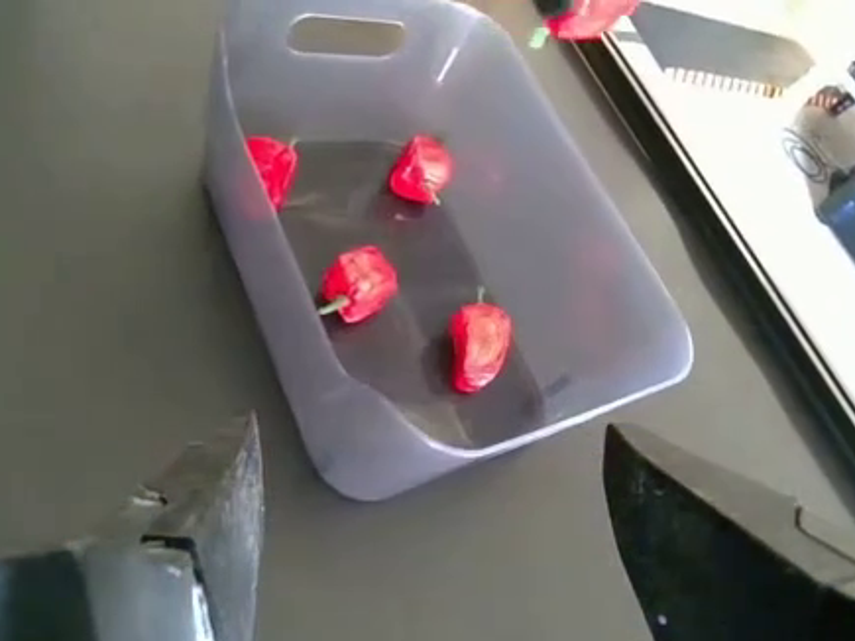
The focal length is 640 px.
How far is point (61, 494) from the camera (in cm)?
20.9
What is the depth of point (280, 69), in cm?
27.7
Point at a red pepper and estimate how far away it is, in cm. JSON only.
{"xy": [358, 282], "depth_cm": 27.0}
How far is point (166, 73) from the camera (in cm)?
31.3
